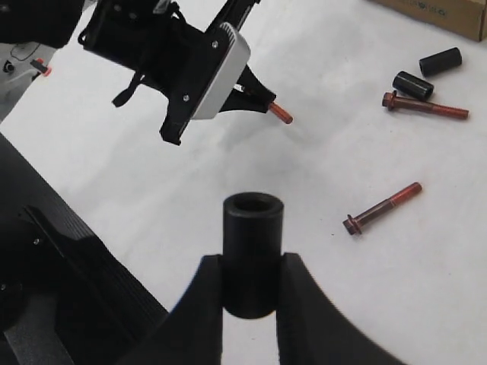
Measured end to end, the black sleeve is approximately 0.037 metres.
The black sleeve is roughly 0.017 metres across.
